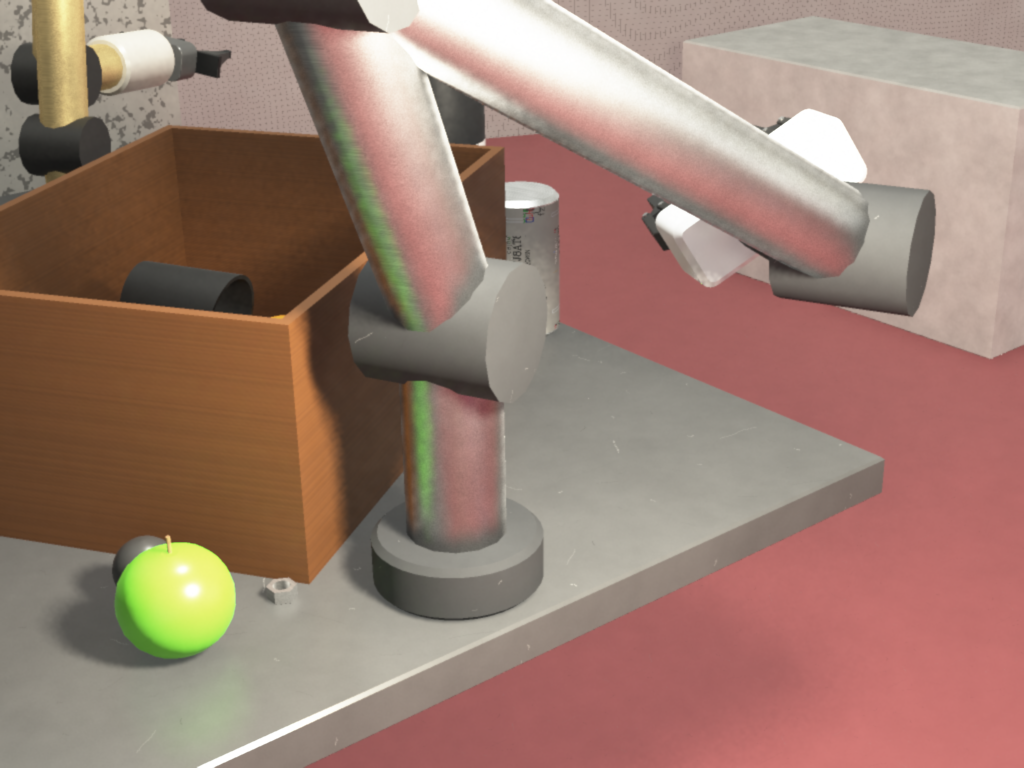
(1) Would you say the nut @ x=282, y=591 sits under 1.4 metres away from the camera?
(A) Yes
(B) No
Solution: (A) Yes
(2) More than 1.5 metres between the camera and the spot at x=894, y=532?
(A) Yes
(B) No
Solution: (A) Yes
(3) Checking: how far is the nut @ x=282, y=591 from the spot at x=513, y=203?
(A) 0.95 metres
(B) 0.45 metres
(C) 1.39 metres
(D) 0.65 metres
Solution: (B) 0.45 metres
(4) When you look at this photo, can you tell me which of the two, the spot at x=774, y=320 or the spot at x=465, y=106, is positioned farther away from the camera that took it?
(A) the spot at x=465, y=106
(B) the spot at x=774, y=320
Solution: (B) the spot at x=774, y=320
